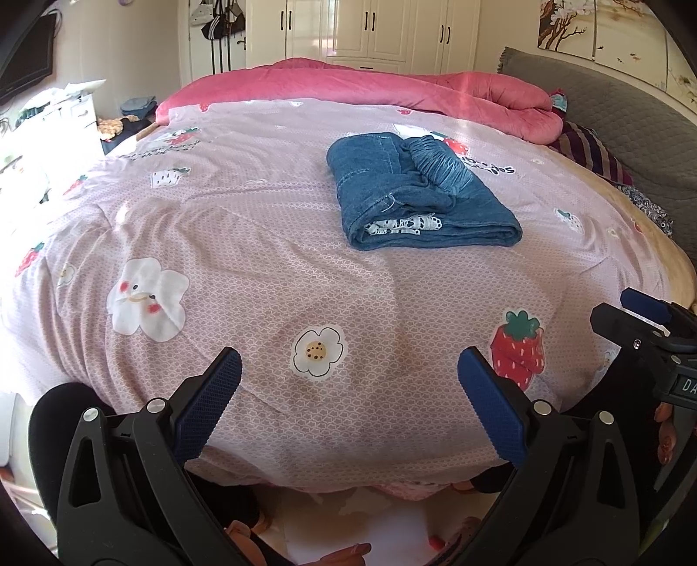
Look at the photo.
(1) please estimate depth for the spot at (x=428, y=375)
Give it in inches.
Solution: Maybe 6.1 inches.
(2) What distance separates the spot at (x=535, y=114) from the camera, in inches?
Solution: I'd estimate 31.0 inches.
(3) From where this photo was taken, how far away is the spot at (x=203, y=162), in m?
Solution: Roughly 0.346 metres from the viewpoint.
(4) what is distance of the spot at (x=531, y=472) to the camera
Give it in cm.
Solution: Depth: 4.0 centimetres.
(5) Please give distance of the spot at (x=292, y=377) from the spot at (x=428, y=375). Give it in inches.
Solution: Around 3.3 inches.
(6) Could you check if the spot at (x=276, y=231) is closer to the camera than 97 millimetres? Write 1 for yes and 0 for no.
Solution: 0
